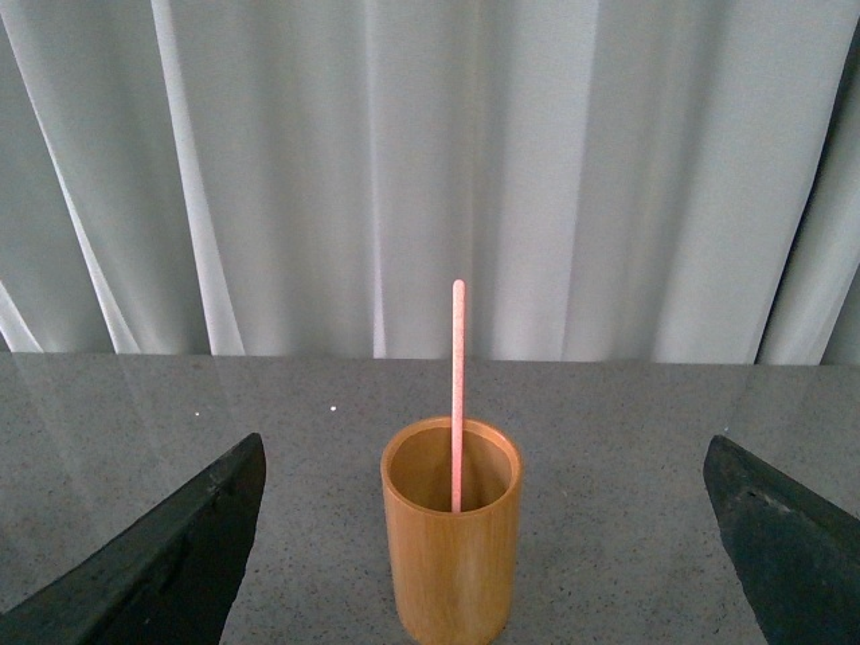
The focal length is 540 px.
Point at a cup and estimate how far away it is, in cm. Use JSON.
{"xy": [452, 558], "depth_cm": 29.6}
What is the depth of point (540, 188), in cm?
53.6
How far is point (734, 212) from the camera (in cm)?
54.6
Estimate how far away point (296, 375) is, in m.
0.623
